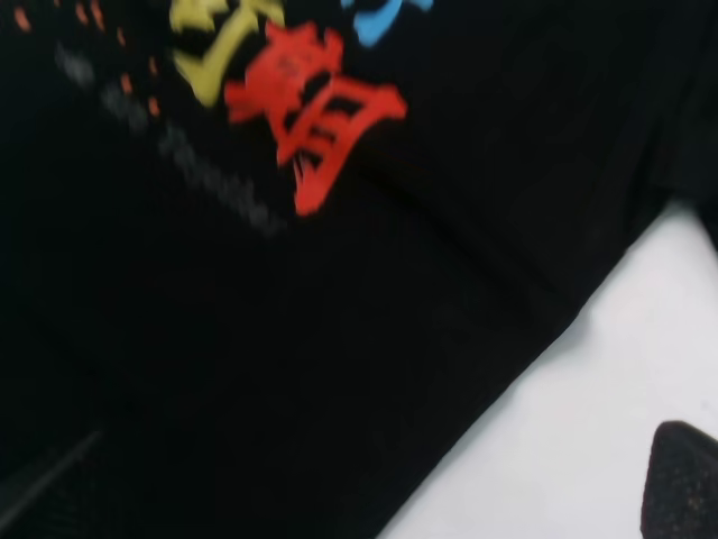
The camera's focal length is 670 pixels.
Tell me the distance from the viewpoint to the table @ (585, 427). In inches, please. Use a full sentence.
Relative to the camera, the table @ (585, 427) sits at a depth of 10.9 in.
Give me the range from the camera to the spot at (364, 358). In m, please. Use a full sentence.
Looking through the camera, the spot at (364, 358) is about 0.285 m away.
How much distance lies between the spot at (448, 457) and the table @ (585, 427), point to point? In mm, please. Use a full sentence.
Measured in 3D, the distance from the spot at (448, 457) to the table @ (585, 427) is 57 mm.
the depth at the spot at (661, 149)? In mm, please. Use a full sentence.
Seen from the camera, the spot at (661, 149) lies at a depth of 272 mm.
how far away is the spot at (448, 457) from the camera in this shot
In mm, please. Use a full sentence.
The distance from the camera to the spot at (448, 457) is 282 mm.
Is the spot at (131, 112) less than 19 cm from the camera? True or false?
False.
